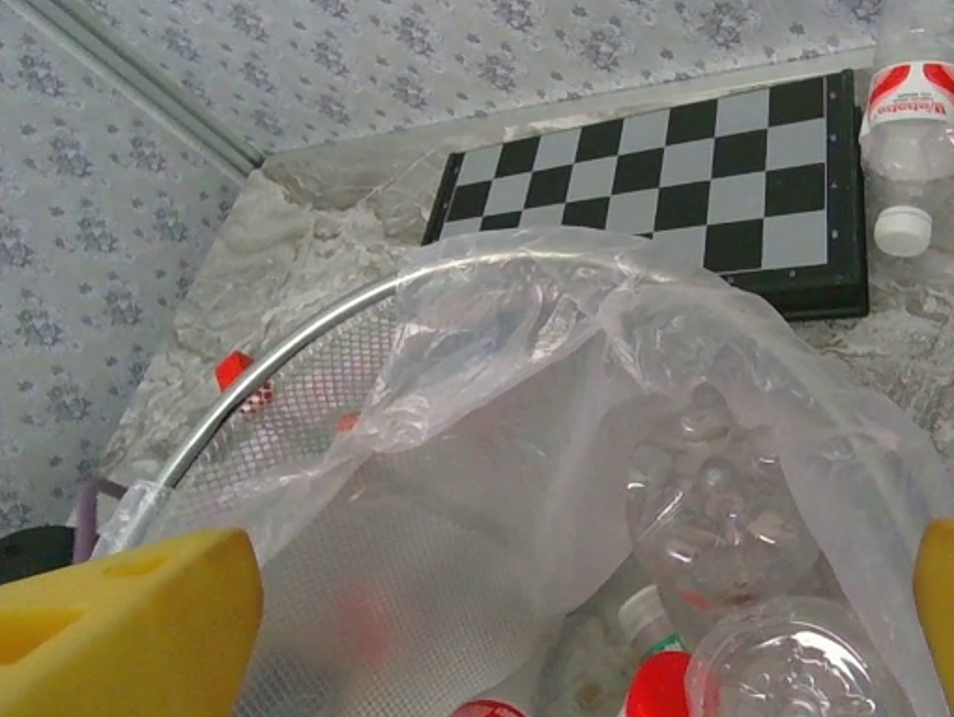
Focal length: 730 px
Suppose the bottle located at column 917, row 109 is to be moved into the red cap located at column 663, row 699's column of the photo. Is the needed shift toward the right?
Answer:
no
From the camera's view, a person staring at the bottle located at column 917, row 109 hears 'look at the red cap located at column 663, row 699'. Which way do they turn, left or right?
Answer:
left
In image coordinates where y increases downward, which object has the smaller y value: the red cap located at column 663, row 699 or the bottle located at column 917, row 109?
Answer:
the bottle
Would a depth camera at this viewpoint give the bottle located at column 917, row 109 a lesser depth reading than the red cap located at column 663, row 699?
Answer:
no
Leaving out the nearer of the red cap located at column 663, row 699 and the bottle located at column 917, row 109 to the camera, is the bottle located at column 917, row 109 the one left?
Answer:
yes
